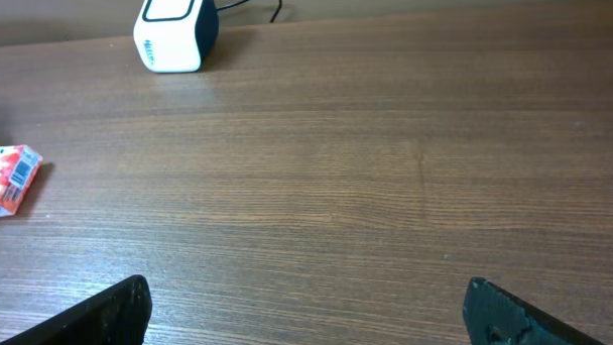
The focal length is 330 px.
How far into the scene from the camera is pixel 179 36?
0.42m

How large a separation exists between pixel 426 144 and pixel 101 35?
60.8 cm

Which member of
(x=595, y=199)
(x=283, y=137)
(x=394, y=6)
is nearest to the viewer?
(x=595, y=199)

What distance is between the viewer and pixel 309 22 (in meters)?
0.52

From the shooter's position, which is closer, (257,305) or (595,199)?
(257,305)

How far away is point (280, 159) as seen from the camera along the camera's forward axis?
322 mm

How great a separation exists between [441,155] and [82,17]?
2.105 feet

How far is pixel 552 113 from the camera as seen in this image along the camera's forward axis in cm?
32.2

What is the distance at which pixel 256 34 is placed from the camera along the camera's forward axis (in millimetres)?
512

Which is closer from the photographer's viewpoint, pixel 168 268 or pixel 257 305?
pixel 257 305

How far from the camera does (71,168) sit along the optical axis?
35.1 cm

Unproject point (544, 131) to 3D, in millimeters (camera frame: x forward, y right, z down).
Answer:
(307, 226, -39)

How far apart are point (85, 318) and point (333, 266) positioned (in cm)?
19.0

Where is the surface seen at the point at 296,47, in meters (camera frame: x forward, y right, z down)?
(0.468, -0.014, -0.179)

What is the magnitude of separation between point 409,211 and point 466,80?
201mm

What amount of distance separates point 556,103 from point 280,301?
1.093ft

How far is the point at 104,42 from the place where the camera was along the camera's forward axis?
56.1 centimetres

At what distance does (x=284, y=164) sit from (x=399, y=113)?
136 millimetres

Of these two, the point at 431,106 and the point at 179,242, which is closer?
the point at 179,242

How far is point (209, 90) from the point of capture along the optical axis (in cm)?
42.2

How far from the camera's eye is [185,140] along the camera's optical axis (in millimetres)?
360

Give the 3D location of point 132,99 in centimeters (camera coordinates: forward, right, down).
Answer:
(42.9, -22.9, -9.6)

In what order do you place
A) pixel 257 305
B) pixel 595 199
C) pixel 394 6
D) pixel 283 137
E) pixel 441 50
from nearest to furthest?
pixel 257 305, pixel 595 199, pixel 283 137, pixel 441 50, pixel 394 6
